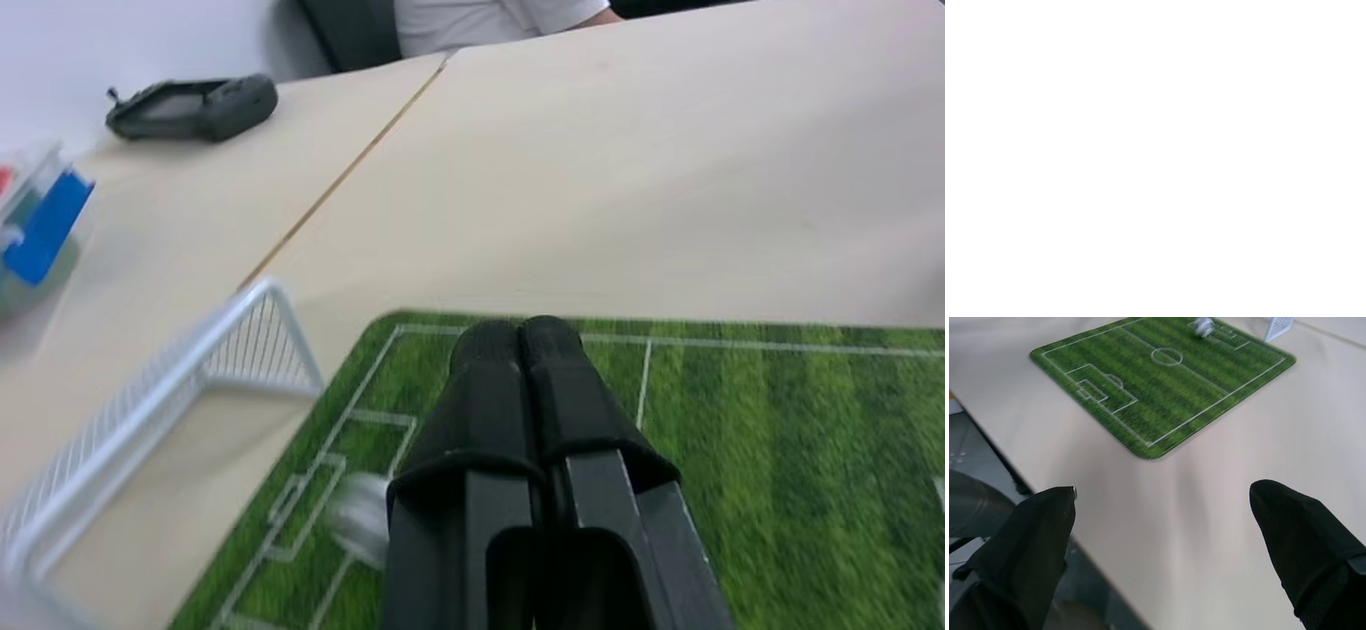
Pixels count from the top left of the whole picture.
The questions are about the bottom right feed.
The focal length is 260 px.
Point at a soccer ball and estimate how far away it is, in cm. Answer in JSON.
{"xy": [1204, 326], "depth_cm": 31.4}
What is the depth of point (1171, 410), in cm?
23.6
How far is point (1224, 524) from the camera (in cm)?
17.1
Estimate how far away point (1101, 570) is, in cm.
15.2
